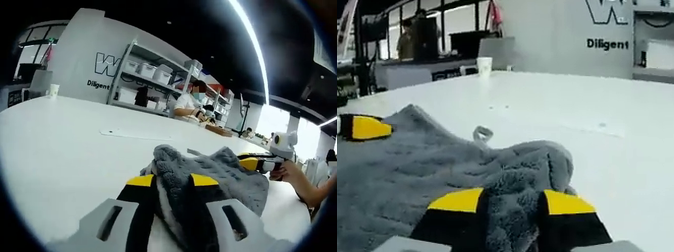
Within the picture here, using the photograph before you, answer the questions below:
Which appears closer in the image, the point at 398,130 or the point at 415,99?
the point at 398,130

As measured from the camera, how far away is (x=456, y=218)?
0.269ft

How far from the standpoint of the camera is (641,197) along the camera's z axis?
0.528 feet

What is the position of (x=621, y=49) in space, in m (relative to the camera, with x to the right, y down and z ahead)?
(1.367, -0.853, 2.135)

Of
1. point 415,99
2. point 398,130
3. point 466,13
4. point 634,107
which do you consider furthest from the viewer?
point 466,13

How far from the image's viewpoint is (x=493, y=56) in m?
2.460

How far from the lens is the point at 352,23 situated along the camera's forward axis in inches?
18.21

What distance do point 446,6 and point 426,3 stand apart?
796 mm

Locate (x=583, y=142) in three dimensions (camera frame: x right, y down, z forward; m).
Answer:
(0.107, 0.025, 0.283)

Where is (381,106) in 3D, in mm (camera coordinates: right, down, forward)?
(-325, -42, 496)

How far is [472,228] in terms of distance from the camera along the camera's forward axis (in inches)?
3.02

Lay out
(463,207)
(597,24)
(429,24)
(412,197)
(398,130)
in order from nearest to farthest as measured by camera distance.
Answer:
1. (463,207)
2. (412,197)
3. (398,130)
4. (597,24)
5. (429,24)

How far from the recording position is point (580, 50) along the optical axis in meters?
2.422

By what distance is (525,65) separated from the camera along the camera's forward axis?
270.5 centimetres

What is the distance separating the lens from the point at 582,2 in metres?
2.175

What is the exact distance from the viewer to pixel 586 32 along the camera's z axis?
229.4cm

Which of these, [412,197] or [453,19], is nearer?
[412,197]

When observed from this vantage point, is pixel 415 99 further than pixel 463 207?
Yes

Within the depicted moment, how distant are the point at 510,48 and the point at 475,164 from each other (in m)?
2.453

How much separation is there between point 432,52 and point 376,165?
9.357ft

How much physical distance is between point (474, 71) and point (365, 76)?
1.874 m

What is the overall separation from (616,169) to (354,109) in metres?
0.589

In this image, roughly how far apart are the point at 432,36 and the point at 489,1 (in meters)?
0.914
